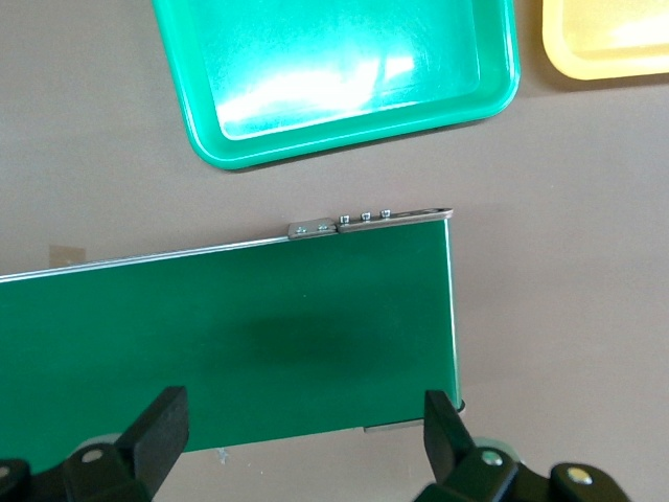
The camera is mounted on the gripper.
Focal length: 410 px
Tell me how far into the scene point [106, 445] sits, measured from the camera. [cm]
11.0 cm
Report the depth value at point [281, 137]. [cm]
31.5 cm
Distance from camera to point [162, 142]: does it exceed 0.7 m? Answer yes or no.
no
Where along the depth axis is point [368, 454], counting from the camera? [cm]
39.4 cm
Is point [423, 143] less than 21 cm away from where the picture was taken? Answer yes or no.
no
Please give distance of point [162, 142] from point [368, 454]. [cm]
34.0 cm
